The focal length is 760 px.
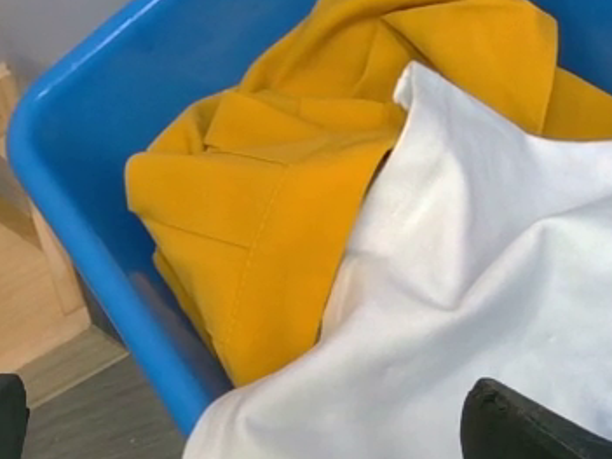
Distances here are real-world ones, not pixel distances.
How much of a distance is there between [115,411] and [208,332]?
0.147 m

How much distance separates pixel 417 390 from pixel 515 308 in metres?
0.052

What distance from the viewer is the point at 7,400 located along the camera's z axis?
0.444 feet

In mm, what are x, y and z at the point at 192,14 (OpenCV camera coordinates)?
(-65, -120, 435)

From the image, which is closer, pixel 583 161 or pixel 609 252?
pixel 609 252

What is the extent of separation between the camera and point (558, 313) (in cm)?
31.3

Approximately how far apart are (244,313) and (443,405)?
90 mm

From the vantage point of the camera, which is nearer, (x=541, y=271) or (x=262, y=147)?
(x=541, y=271)

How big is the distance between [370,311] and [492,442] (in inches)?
6.18

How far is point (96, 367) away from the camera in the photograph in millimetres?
465

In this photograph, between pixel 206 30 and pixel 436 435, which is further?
pixel 206 30

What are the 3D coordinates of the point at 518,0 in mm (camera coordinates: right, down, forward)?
(108, -116, 407)

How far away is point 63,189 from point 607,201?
0.845ft

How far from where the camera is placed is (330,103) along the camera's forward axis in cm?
39.8

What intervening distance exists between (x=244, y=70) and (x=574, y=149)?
203 mm

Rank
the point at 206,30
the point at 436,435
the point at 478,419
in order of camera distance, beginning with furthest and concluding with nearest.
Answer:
the point at 206,30 > the point at 436,435 > the point at 478,419

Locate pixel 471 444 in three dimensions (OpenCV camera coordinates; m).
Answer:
(0.031, 0.041, 0.143)

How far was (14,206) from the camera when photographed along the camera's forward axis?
1.501 feet

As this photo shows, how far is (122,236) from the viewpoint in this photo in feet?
1.296

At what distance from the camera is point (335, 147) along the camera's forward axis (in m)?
0.328

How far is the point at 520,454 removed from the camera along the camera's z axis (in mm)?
118

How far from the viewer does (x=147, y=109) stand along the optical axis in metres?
0.448

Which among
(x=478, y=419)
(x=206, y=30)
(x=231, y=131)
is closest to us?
(x=478, y=419)
